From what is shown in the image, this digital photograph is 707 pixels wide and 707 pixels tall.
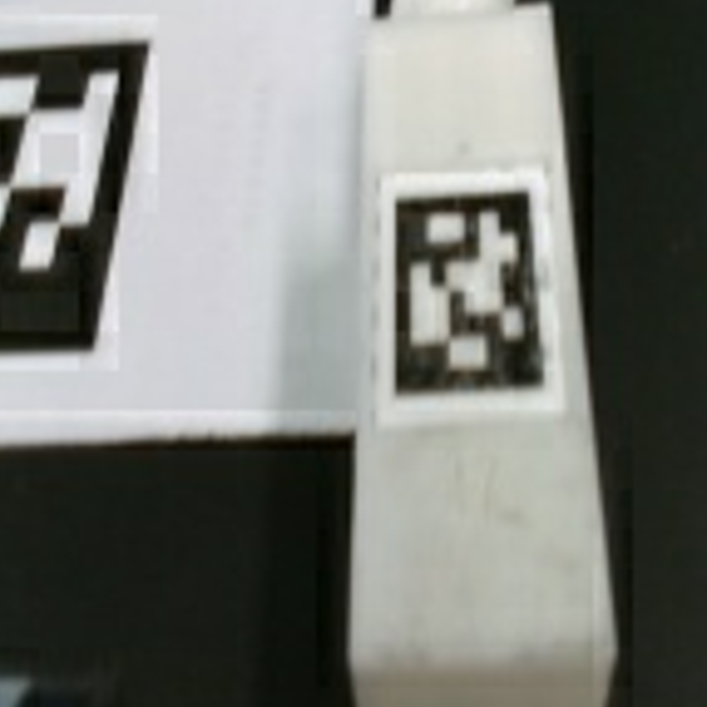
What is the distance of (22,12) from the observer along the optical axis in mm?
186

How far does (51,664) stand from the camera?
5.03 inches

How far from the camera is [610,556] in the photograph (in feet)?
0.40

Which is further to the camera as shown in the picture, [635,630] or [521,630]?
[635,630]

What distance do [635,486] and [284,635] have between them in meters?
0.06

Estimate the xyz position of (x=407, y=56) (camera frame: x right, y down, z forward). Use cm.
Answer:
(0.9, -2.7, 12.4)

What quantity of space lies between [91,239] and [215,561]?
51 millimetres

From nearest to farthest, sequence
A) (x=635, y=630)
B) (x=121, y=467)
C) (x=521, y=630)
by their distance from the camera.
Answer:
(x=521, y=630) → (x=635, y=630) → (x=121, y=467)

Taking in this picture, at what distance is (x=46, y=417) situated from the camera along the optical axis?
0.14 m

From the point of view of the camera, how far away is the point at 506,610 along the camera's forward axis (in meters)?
0.09

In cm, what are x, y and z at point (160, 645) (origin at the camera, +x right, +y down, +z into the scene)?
(-3.0, 2.6, 12.7)

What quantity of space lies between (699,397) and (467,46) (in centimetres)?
5.3

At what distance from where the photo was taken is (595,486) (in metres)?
0.09

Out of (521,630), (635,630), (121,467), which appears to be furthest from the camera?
(121,467)

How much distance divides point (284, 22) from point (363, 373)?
86mm

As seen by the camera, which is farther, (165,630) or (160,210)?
(160,210)

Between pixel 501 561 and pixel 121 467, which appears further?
pixel 121 467

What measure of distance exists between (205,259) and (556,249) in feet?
0.24

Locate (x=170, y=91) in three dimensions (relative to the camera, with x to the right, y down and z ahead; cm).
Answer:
(-3.9, -3.2, 17.1)

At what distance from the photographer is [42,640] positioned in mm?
130

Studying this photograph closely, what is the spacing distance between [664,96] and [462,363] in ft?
0.26

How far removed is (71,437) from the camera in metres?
0.14

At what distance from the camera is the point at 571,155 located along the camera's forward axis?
0.15 meters
